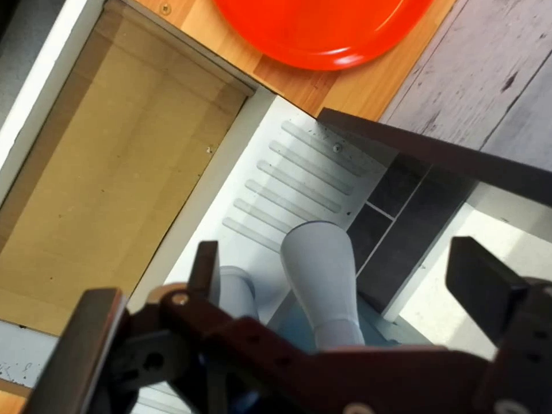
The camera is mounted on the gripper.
depth to point 372,246 (millimetres) = 330
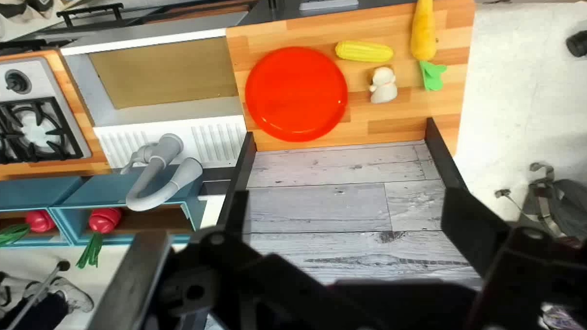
depth to the plate at 296,93 (millimetres) = 649
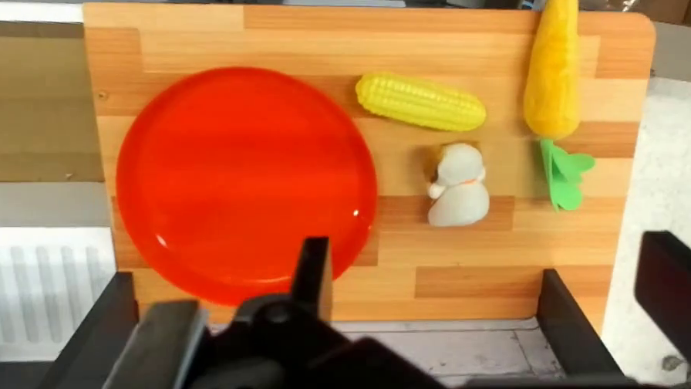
depth to the round orange-red plate at 246,183 (millimetres) = 427
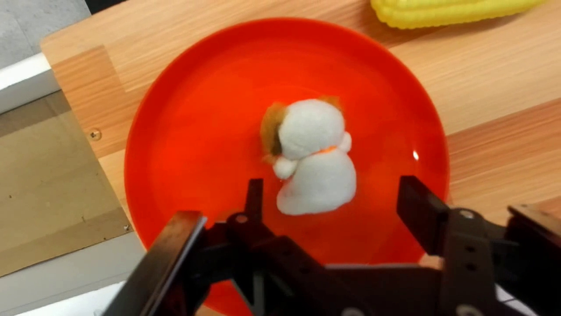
depth to the plush animal at 322,187 (millimetres) = 172
